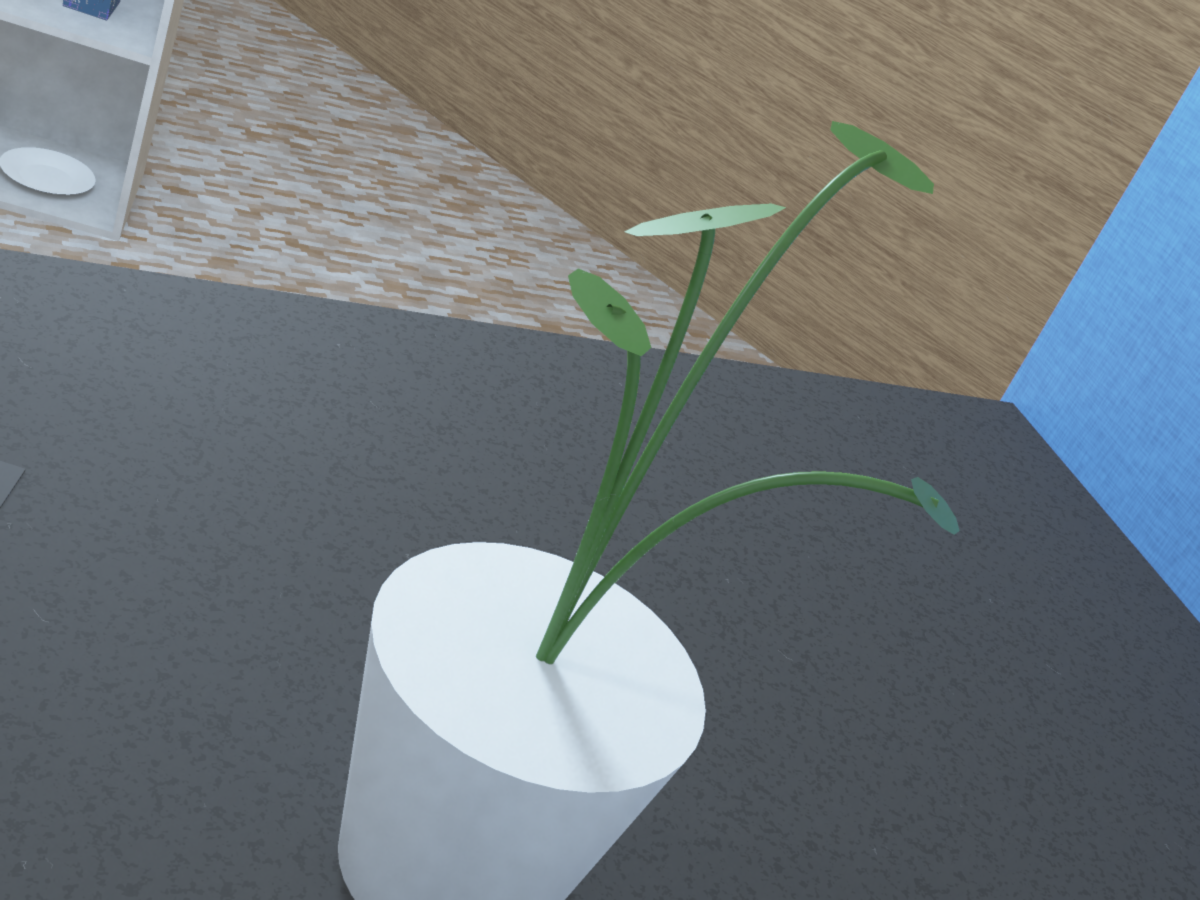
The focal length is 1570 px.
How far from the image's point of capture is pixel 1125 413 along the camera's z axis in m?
1.032

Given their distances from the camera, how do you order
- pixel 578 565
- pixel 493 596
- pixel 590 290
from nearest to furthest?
pixel 590 290 → pixel 578 565 → pixel 493 596

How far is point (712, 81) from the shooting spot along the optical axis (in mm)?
2976

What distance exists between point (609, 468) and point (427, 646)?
89mm

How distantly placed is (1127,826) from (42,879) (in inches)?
19.88

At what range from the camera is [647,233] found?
0.441m

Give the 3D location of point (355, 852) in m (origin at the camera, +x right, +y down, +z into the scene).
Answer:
(-0.086, 0.141, 0.551)

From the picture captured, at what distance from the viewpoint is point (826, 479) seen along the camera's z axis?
0.476 m

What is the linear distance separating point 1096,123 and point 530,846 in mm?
2310

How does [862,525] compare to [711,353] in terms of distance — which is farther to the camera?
[862,525]

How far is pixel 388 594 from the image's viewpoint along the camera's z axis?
20.94 inches

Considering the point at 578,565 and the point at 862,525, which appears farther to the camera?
the point at 862,525

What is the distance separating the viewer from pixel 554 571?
0.577m

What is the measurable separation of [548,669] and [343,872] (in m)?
0.114

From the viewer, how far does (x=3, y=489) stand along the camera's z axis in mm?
667

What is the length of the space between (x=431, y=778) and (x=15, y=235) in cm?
215.5

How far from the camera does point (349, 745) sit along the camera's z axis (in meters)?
0.620

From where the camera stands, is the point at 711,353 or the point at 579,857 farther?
the point at 579,857

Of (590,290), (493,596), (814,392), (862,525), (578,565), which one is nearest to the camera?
(590,290)

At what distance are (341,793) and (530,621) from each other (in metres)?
0.115

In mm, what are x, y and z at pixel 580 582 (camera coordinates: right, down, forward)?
(-6, 43, 515)

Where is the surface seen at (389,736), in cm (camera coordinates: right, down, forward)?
(-6.8, 9.2, 50.7)

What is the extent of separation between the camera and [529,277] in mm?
2952
